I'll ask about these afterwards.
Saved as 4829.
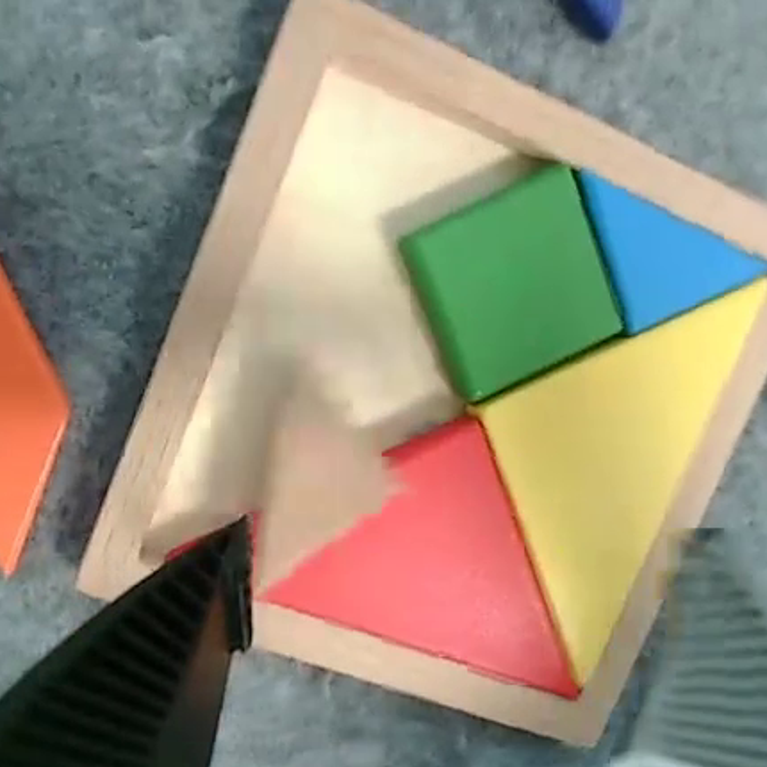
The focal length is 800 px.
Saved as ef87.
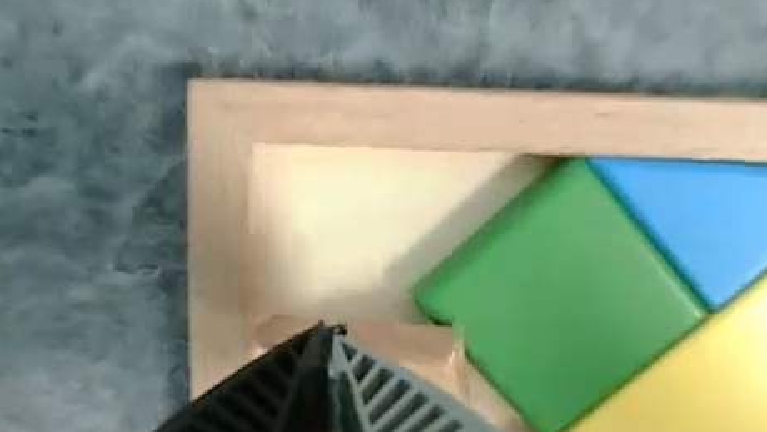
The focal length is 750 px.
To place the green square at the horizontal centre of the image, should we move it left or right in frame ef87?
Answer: Left.
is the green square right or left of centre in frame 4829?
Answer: Right.
